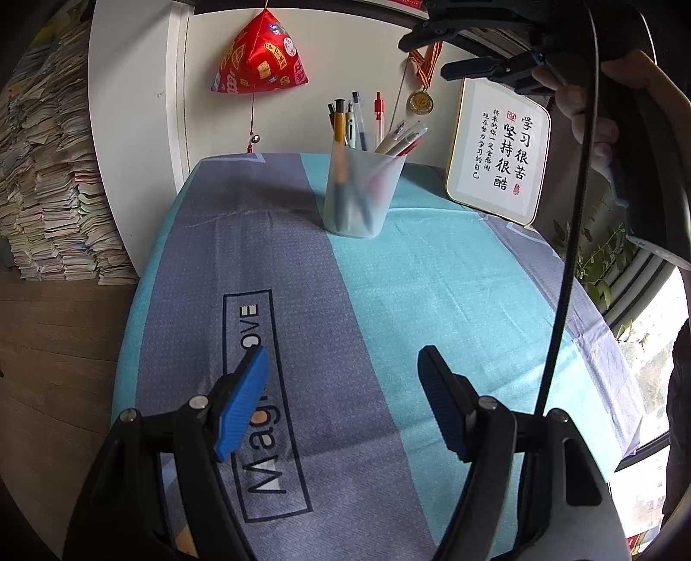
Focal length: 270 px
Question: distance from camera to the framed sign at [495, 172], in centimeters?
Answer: about 36.6 centimeters

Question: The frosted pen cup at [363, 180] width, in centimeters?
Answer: about 6.4 centimeters

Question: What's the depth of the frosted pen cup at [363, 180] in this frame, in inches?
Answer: about 8.9 inches

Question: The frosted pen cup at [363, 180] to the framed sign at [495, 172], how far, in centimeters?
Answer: about 28.7 centimeters

